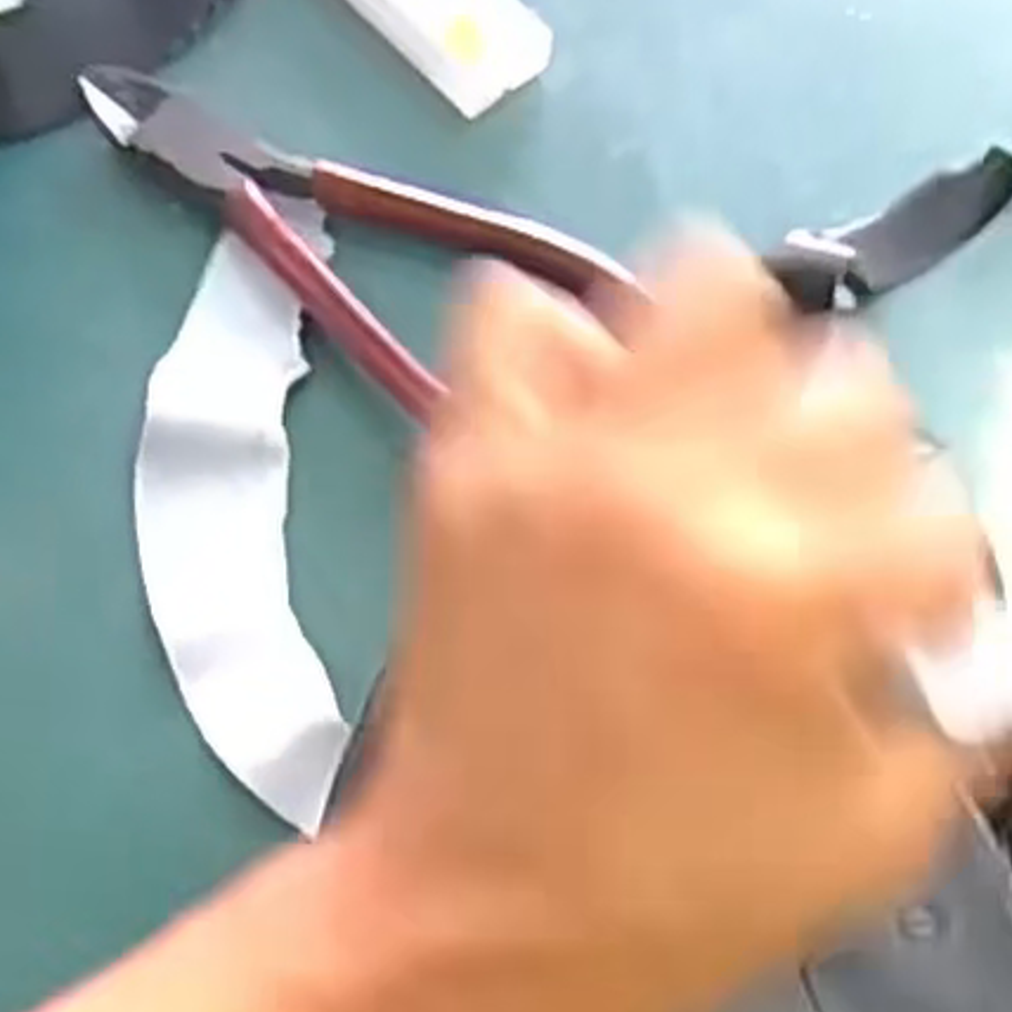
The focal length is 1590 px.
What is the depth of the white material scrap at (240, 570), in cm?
34.4
